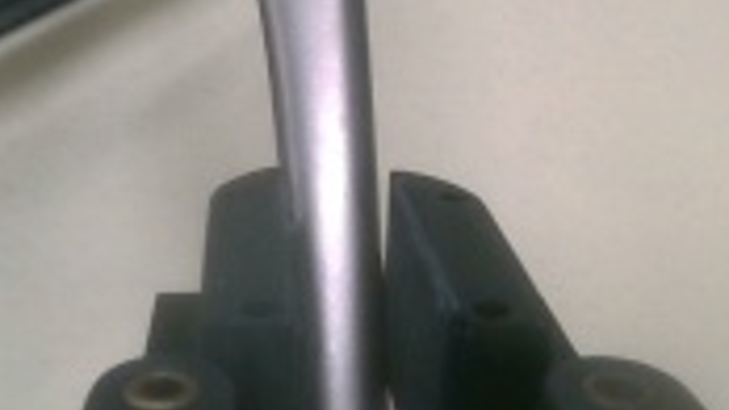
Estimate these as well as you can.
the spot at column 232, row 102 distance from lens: 18.0 centimetres.
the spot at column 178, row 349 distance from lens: 8.3 centimetres.
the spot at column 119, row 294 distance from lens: 16.2 centimetres.
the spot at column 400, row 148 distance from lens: 18.6 centimetres.
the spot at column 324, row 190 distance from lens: 9.5 centimetres.
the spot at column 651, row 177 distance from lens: 19.8 centimetres.
